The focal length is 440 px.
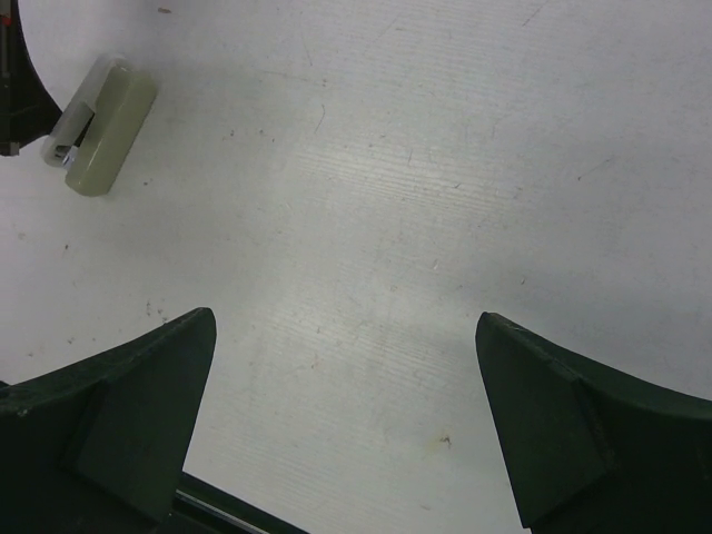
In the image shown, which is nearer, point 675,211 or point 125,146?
point 675,211

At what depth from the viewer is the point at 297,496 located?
320 mm

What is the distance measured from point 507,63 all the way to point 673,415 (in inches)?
10.00

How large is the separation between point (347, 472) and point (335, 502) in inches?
1.02

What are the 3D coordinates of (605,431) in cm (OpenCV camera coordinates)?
(4.3, 2.8, 7.4)

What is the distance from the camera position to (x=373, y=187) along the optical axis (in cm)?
29.2

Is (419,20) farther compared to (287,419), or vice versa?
(287,419)

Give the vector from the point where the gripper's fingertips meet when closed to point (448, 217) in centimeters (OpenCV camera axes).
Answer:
(6.3, -4.9, 12.9)

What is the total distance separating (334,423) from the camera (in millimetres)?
309

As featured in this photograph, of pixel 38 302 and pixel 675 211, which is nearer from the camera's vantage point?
pixel 675 211

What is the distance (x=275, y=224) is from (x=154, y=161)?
0.116m

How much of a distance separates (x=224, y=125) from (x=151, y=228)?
100mm

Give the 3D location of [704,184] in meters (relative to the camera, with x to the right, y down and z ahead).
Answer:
(0.193, -0.045, 0.238)

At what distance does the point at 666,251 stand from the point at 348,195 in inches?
7.56

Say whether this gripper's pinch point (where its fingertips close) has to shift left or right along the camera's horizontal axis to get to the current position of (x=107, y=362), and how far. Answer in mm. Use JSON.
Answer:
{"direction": "left", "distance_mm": 51}

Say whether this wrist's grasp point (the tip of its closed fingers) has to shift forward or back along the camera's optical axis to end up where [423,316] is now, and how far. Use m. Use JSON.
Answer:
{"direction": "forward", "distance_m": 0.137}

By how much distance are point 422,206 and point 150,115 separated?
0.224 m

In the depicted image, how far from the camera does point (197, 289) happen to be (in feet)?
1.099

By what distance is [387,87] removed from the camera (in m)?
0.285

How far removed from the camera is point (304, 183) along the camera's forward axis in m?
0.305

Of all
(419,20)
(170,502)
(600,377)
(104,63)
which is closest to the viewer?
(600,377)

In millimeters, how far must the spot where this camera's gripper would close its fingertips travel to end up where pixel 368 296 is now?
148

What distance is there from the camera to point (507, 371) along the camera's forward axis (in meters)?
0.120

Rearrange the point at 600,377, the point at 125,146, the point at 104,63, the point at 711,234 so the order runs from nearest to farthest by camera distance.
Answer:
the point at 600,377, the point at 711,234, the point at 104,63, the point at 125,146

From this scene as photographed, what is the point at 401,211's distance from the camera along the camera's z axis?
28.7 cm

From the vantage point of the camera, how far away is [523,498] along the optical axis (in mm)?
110

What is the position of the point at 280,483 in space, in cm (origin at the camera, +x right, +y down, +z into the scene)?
(-5.4, 16.2, 32.4)
